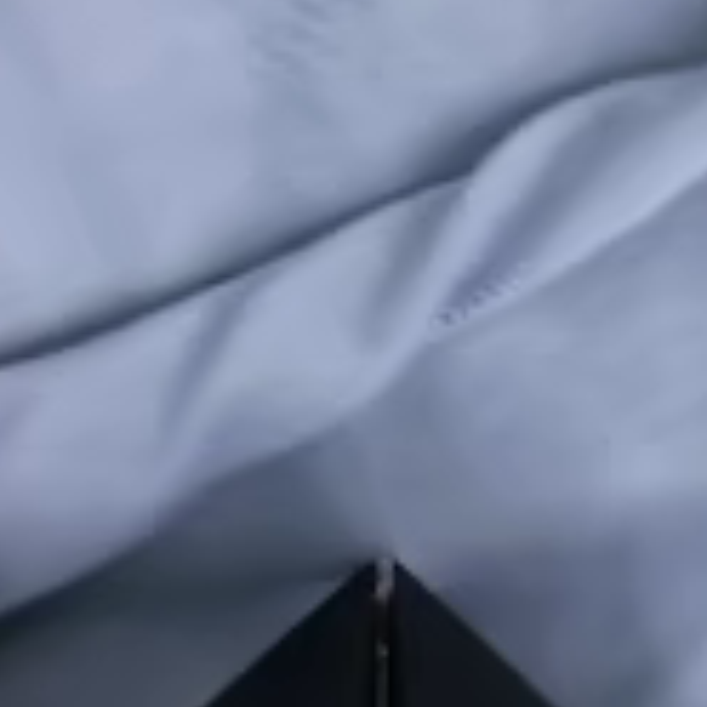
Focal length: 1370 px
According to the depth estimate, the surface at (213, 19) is 16.8 cm from the camera.
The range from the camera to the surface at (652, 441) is 15.8 cm.
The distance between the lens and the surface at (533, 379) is 15.9 cm.
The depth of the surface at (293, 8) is 16.7 cm.
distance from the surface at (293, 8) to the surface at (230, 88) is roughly 1.2 cm
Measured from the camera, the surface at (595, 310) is 15.8 cm away.
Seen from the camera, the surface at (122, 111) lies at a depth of 16.8 cm.
